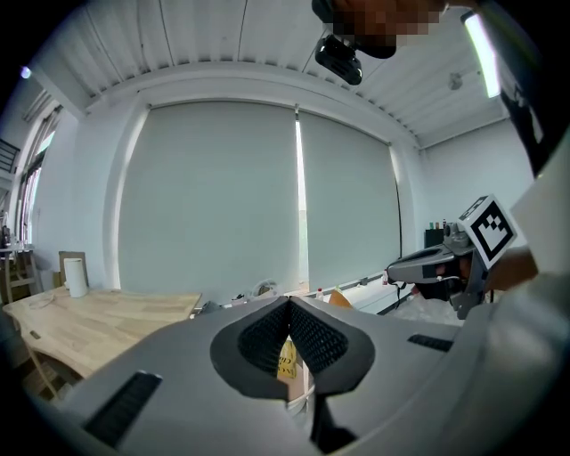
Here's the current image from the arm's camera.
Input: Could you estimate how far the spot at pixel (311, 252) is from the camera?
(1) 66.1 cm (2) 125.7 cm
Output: (2) 125.7 cm
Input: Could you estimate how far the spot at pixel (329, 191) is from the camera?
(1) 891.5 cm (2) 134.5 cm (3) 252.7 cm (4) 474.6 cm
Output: (2) 134.5 cm
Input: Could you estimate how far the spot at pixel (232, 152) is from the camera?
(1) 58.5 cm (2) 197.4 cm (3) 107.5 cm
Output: (3) 107.5 cm
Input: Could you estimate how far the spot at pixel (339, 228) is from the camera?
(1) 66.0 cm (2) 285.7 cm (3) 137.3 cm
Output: (3) 137.3 cm
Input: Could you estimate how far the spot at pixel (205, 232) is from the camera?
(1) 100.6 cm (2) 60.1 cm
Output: (1) 100.6 cm
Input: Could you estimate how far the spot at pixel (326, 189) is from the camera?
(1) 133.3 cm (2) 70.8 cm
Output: (1) 133.3 cm
